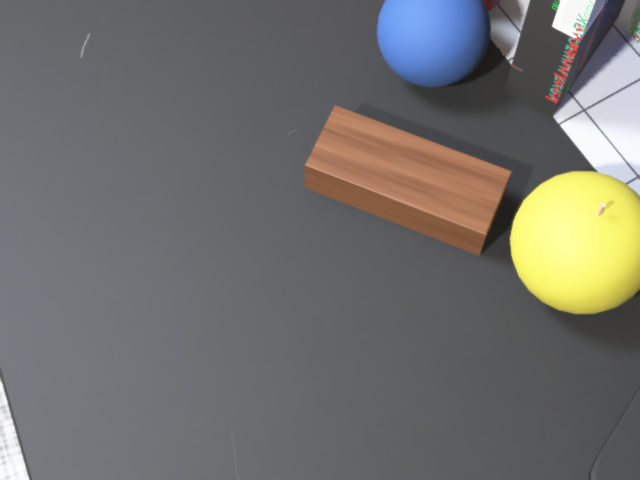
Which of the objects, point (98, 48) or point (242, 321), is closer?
point (242, 321)

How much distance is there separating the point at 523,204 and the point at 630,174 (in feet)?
0.311

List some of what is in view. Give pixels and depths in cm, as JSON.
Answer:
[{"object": "block", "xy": [406, 179], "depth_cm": 60.0}]

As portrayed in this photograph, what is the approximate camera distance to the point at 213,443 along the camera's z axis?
0.569 meters

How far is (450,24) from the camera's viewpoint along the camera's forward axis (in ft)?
1.979

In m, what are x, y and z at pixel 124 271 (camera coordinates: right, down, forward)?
(-0.111, 0.018, 0.609)

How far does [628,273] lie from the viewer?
1.792ft

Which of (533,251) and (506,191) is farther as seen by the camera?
(506,191)

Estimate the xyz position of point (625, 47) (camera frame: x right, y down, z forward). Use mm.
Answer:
(190, -120, 669)

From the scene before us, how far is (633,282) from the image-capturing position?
55.2 centimetres

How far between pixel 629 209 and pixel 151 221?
0.870 ft

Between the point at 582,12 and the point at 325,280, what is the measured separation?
0.654 ft

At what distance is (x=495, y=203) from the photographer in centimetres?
59.3

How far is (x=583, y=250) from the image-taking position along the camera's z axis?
54.2cm

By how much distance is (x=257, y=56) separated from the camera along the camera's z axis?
0.668 m

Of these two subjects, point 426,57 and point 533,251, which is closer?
point 533,251

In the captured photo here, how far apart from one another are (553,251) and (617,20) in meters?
0.206

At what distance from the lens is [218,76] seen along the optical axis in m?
0.662
